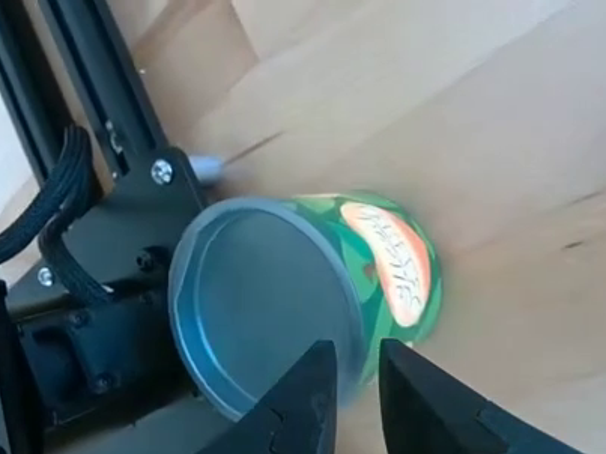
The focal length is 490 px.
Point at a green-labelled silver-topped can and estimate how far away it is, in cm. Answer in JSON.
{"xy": [304, 269], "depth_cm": 13.5}
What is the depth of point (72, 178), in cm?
17.8
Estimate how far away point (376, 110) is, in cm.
16.6
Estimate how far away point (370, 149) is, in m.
0.17
